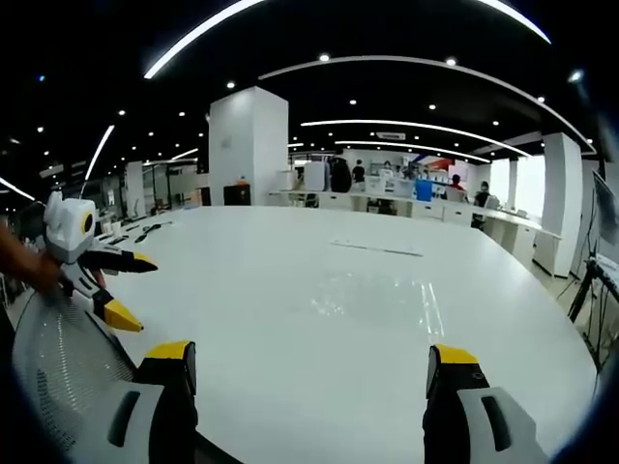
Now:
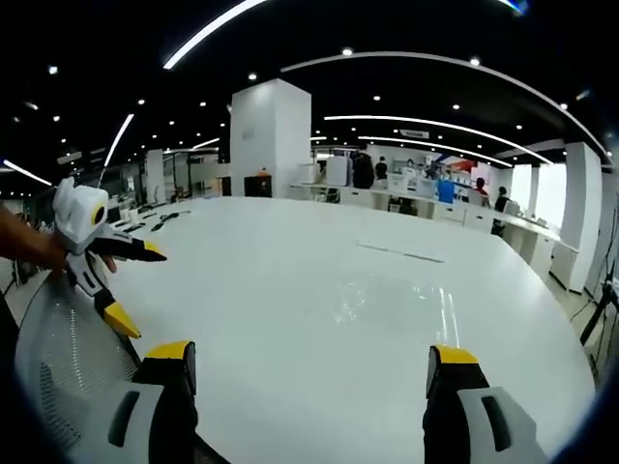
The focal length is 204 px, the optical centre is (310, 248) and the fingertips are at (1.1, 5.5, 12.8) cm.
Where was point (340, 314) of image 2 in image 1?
[327, 311]
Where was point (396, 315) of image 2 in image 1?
[379, 308]
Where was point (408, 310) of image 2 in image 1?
[392, 304]
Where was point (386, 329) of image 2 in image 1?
[371, 321]
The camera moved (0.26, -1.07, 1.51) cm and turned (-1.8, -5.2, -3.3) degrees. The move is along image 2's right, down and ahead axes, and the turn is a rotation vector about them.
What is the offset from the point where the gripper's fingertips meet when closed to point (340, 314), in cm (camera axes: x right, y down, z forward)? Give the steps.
Match in image 1: (327, 311)
Lens distortion: small
With the camera's turn undone = (327, 311) rotated by (1.8, 5.2, 3.3) degrees = (342, 306)
Parallax in y = 306 − 314 = -8 px, too small to triangulate
Depth ≈ 31.7 cm
Right of the camera ≈ 5.0 cm
Down from the camera ≈ 10.8 cm
Offset = (right, down, depth) − fingertips = (5.0, 10.8, 31.7) − (1.1, 5.5, 12.8) = (3.9, 5.3, 18.9) cm
Would closing now pinch that exact spot? no
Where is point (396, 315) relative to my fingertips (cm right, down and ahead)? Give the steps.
Match in image 1: (379, 308)
Lens distortion: small
With the camera's turn undone = (379, 308) rotated by (1.8, 5.2, 3.3) degrees = (396, 308)
Parallax in y = 308 − 315 = -7 px, too small to triangulate
Depth ≈ 30.9 cm
Right of the camera ≈ 14.5 cm
Down from the camera ≈ 11.3 cm
Offset = (right, down, depth) − fingertips = (14.5, 11.3, 30.9) − (1.1, 5.5, 12.8) = (13.4, 5.8, 18.1) cm
Would closing now pinch that exact spot? no
